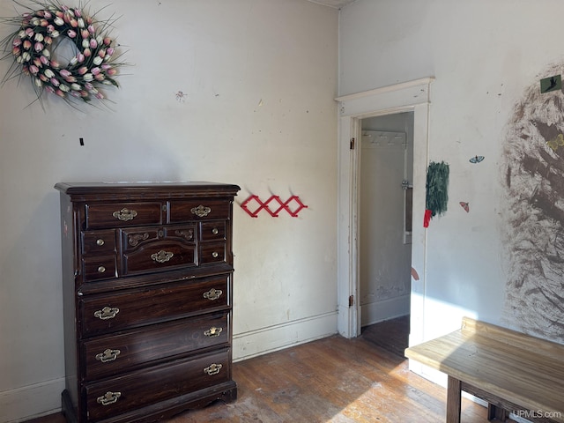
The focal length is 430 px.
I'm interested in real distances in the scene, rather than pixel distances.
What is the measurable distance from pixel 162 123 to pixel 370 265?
2.31 metres

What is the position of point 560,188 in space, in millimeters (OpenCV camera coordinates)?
(1469, -123, 2260)

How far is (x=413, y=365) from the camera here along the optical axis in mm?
3104

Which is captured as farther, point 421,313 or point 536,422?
point 421,313

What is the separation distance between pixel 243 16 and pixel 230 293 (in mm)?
2016

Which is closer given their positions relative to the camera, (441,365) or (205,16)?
(441,365)

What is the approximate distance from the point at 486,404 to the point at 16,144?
3.17 meters

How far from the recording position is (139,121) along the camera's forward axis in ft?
9.12

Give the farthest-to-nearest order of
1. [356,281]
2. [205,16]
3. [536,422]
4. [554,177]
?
[356,281]
[205,16]
[554,177]
[536,422]

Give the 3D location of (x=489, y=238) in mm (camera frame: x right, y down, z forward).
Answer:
(1261, 163, 2598)

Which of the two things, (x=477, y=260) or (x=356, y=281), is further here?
(x=356, y=281)

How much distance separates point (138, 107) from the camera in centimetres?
277

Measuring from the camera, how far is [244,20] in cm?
316

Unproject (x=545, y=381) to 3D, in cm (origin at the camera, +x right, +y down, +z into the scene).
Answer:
(126, 81, 205)

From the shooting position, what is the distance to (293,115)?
3.45 m

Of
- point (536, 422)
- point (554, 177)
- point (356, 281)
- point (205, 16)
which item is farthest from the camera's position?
point (356, 281)

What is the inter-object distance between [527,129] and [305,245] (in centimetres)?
185

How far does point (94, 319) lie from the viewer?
2.19m

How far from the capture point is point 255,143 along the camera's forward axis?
3.28 metres

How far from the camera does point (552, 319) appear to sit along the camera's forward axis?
232cm

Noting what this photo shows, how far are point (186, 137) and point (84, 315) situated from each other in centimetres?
135

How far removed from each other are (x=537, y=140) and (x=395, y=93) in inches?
42.8

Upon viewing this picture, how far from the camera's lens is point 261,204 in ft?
10.9
